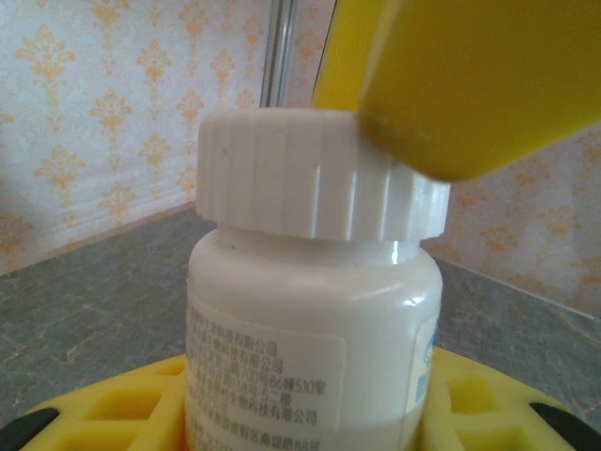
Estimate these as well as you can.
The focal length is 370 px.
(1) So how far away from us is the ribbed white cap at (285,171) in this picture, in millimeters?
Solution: ~46 mm
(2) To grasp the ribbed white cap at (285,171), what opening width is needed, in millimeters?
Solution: ~16 mm
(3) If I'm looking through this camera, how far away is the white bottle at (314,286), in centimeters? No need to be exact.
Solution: ~5 cm
